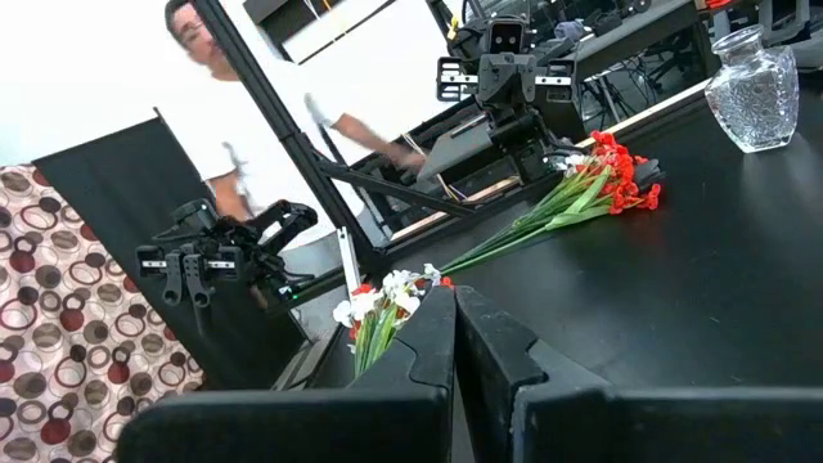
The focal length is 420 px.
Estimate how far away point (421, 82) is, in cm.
331.9
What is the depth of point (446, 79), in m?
0.559
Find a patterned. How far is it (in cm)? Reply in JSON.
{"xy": [95, 360], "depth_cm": 189.1}
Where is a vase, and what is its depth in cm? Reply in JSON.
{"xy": [752, 97], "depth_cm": 43.9}
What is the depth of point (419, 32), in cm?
318.5
